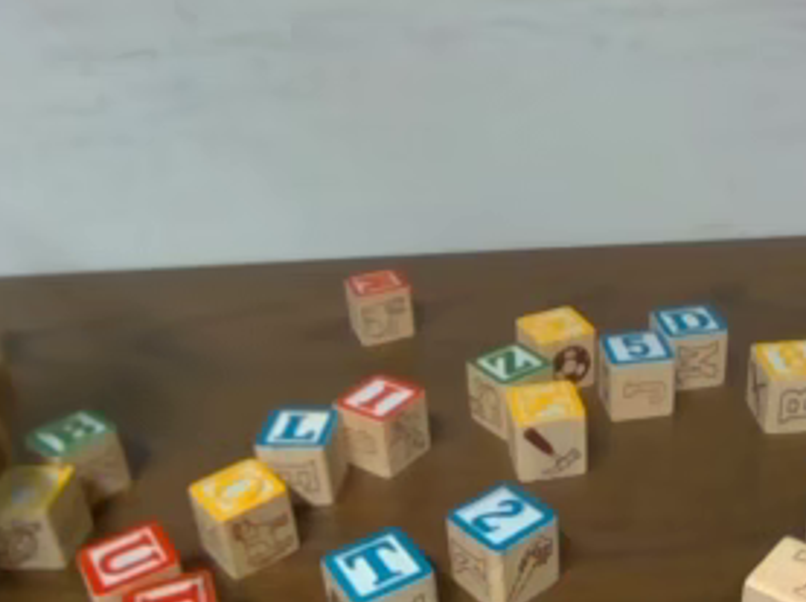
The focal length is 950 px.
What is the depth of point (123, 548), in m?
0.340
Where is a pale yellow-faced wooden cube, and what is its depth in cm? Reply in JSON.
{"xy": [804, 588], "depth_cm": 29.8}
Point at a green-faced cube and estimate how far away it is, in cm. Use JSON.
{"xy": [80, 440], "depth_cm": 40.6}
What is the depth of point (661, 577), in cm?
35.0
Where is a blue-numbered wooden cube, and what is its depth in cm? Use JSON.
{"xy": [376, 574], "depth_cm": 31.7}
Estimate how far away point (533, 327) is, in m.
0.459
